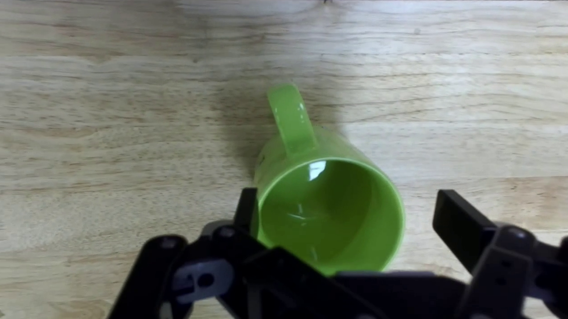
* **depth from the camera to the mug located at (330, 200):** 11 inches.
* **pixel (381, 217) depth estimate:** 8 inches.
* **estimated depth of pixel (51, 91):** 9 inches.
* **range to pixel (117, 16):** 9 inches.
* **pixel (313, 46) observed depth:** 9 inches.
